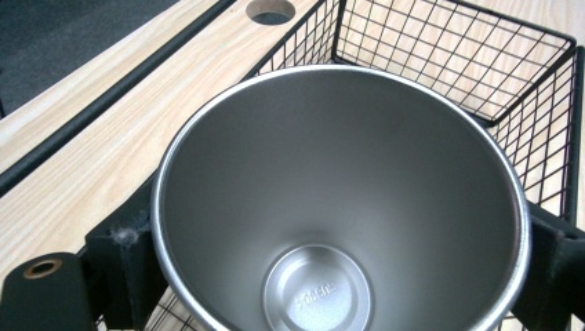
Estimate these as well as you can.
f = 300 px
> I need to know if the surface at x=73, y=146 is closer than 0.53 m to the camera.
yes
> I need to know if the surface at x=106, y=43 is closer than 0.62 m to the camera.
no
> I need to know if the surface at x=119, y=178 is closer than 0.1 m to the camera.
no
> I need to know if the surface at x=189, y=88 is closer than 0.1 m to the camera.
no
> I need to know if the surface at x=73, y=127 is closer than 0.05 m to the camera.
no
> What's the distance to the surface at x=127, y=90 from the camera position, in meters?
0.086
